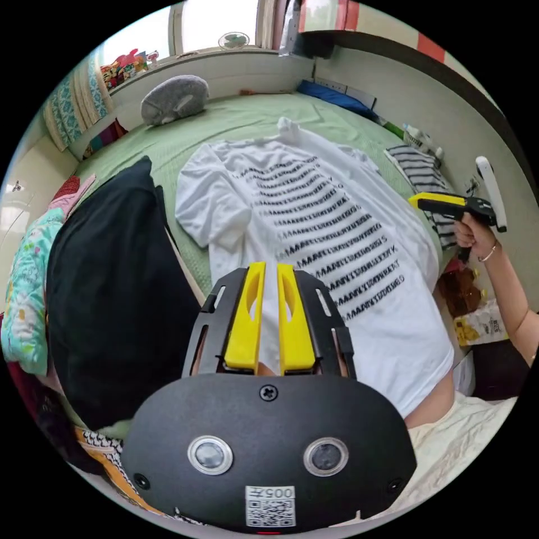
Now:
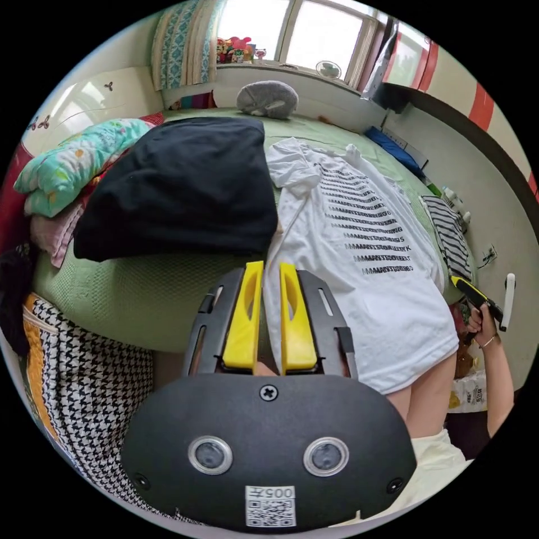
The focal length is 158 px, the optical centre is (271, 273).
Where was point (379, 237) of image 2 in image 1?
[353, 254]
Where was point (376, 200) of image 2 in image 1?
[337, 192]
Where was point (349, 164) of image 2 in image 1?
[288, 145]
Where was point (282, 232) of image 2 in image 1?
hidden
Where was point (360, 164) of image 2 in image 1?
[302, 140]
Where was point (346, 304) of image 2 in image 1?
hidden
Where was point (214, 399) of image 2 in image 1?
on the gripper
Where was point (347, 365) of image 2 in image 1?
on the gripper
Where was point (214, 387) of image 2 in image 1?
on the gripper
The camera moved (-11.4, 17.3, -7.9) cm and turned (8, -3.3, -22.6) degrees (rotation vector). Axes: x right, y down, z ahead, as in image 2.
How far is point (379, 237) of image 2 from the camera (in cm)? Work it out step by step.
Same point in image 1: (353, 254)
Lens distortion: too large to triangulate
Estimated depth ≈ 36.0 cm
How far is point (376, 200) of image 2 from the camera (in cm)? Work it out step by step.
Same point in image 1: (337, 192)
Lens distortion: too large to triangulate
Estimated depth ≈ 43.0 cm
